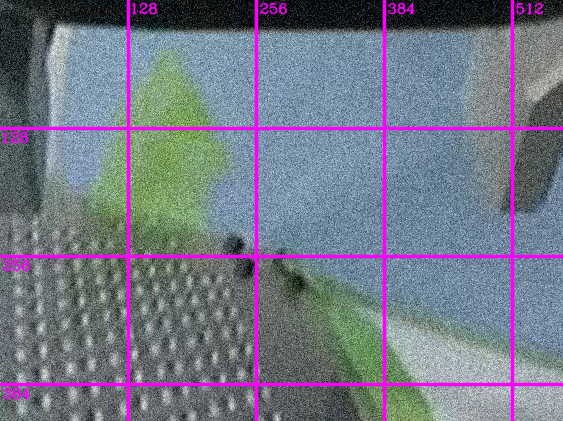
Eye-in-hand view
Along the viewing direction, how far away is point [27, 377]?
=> 18.3 inches
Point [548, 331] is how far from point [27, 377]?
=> 20.2 inches
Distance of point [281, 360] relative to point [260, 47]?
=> 19.8 inches
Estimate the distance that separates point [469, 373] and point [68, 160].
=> 14.9 inches
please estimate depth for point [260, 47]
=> 40.9 inches
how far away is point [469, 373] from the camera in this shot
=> 26.4 inches
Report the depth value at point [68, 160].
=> 36.5 inches
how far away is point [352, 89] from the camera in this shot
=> 40.7 inches
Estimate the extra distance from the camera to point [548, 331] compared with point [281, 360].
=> 12.6 inches
